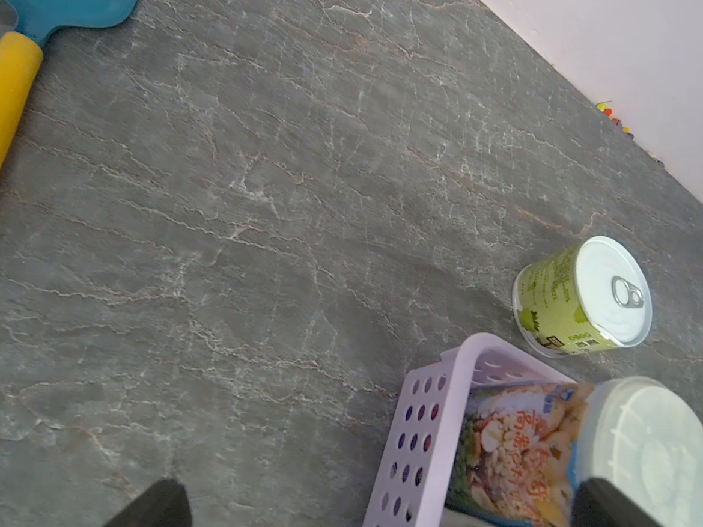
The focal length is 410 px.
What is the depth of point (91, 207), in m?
0.217
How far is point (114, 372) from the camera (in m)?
0.202
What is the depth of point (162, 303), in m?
0.219
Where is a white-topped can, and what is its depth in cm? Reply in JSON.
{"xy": [583, 307], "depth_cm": 26.9}
